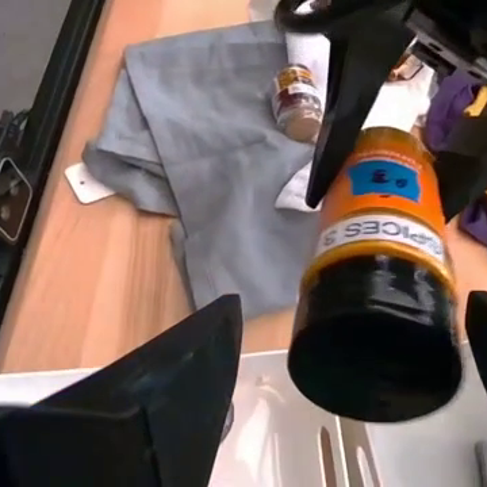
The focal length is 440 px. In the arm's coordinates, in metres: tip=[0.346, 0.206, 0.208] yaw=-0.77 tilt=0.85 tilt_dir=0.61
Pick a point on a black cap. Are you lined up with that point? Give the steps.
Black cap: at (378, 344)
Spot straight below the gripper: (347, 317)
Error right in the picture ≈ 0.006 m
Error up in the picture ≈ -0.006 m
Picture right, in the arm's axes = (cos(yaw), sin(yaw)) = (cos(-0.77), sin(-0.77)) = (0.718, -0.696)
Picture up, in the arm's axes = (-sin(yaw), cos(yaw)) = (0.696, 0.718)
Move = error right * picture right + error up * picture up = 0.006 * (0.718, -0.696) + (-0.006) * (0.696, 0.718) = (0.000, -0.008) m
Target = tip + move = (0.346, 0.206) + (0.000, -0.008) = (0.346, 0.198) m
Length of the move = sqrt(0.000^2 + (-0.008)^2) = 0.008 m
Lined up (within 0.02 m)? 0.008 < 0.02, so yes
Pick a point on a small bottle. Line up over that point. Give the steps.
Small bottle: at (298, 103)
Spot straight below the gripper: (347, 317)
Error right in the picture ≈ 0.019 m (as if seen from straight overhead; perspective puts the point's pixel left of the landing spot)
Error up in the picture ≈ 0.234 m
Picture right, in the arm's axes = (cos(yaw), sin(yaw)) = (cos(-0.77), sin(-0.77)) = (0.718, -0.696)
Picture up, in the arm's axes = (-sin(yaw), cos(yaw)) = (0.696, 0.718)
Move = error right * picture right + error up * picture up = 0.019 * (0.718, -0.696) + 0.234 * (0.696, 0.718) = (0.177, 0.155) m
Target = tip + move = (0.346, 0.206) + (0.177, 0.155) = (0.523, 0.361) m
Length of the move = sqrt(0.177^2 + 0.155^2) = 0.235 m
Lined up to begin with (within 0.02 m)? 0.235 >= 0.02, so no
